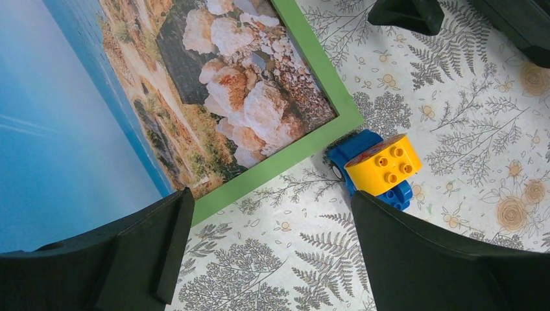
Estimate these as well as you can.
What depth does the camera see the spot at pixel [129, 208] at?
27.5 cm
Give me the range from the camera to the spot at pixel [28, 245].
26.0 cm
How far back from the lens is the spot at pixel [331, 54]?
31.3 cm
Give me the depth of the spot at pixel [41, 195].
26.4 cm
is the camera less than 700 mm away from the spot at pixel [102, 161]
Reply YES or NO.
YES
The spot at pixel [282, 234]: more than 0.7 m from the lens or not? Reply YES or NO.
NO
